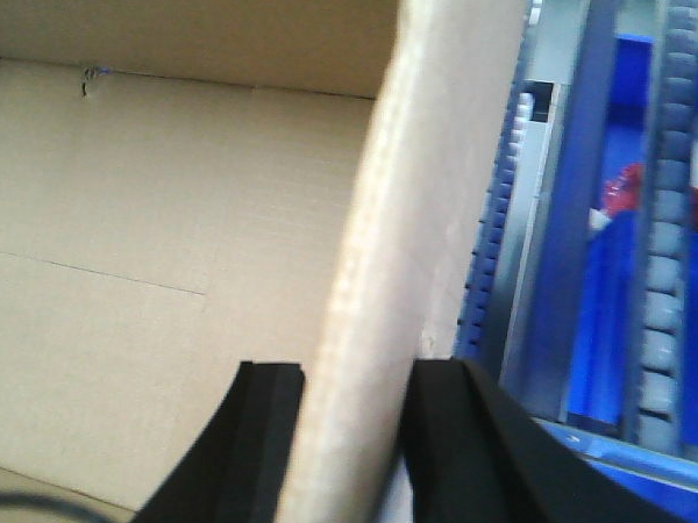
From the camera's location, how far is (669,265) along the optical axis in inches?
19.06

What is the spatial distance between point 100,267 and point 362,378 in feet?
1.049

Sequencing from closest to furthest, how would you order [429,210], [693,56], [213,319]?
1. [429,210]
2. [213,319]
3. [693,56]

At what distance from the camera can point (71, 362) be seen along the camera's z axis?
348mm

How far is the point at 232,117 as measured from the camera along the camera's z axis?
351 mm

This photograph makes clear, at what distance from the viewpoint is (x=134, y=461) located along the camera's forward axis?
327mm

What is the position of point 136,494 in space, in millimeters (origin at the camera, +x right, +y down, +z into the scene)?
(-118, 130, 326)

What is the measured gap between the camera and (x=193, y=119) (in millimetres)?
357

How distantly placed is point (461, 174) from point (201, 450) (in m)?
0.075

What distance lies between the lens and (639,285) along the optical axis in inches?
18.75

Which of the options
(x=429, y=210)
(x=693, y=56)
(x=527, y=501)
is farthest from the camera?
(x=693, y=56)

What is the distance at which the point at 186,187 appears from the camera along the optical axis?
35.0 centimetres

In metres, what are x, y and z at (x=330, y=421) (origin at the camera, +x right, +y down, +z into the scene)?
(-0.002, 0.019, 0.069)

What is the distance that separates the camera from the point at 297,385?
10.5 cm

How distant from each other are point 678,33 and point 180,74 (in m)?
0.526

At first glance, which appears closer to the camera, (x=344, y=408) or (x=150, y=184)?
(x=344, y=408)

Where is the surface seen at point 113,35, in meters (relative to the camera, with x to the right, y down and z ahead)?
(-0.131, -0.126, 0.317)

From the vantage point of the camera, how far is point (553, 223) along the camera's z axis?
0.467 metres

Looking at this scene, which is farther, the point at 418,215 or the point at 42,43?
the point at 42,43

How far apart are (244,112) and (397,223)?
11.57 inches

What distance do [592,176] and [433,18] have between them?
0.454 m

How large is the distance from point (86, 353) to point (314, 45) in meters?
0.224

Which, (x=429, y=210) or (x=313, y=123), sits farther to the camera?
(x=313, y=123)
